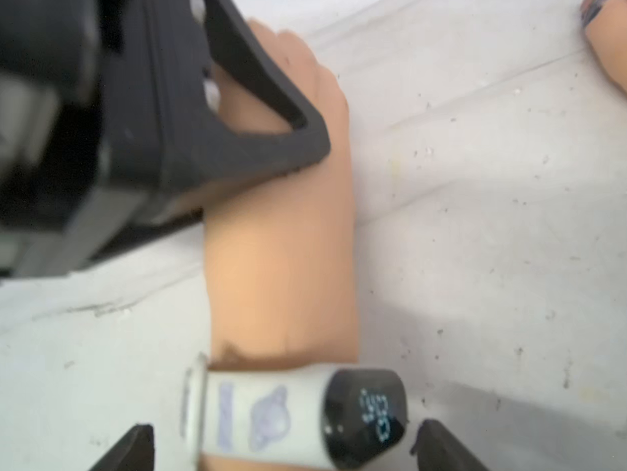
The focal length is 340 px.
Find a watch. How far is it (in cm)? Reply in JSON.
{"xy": [319, 414], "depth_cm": 7.5}
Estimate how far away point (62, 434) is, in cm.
15.7
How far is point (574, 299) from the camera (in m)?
0.118
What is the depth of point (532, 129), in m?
0.158
